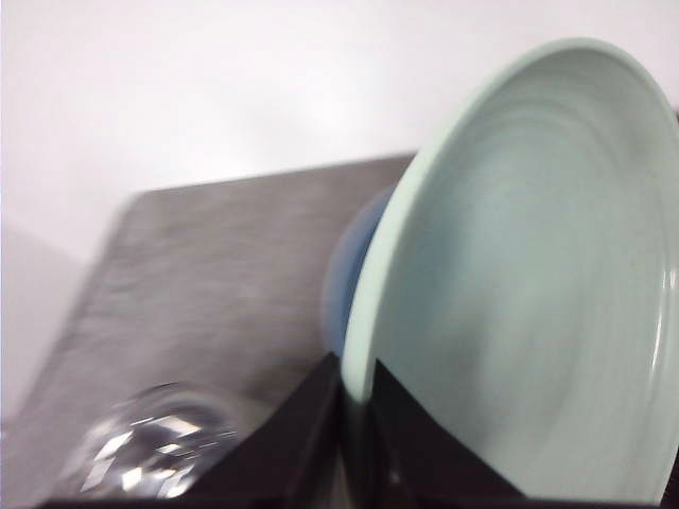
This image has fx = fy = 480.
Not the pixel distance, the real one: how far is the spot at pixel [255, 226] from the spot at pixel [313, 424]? around 64.3 cm
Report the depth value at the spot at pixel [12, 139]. around 89.0 cm
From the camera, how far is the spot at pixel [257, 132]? around 67.4 cm
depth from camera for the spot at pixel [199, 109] around 66.5 cm
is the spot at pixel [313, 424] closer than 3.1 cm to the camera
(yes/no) no
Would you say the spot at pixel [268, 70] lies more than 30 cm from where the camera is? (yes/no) yes
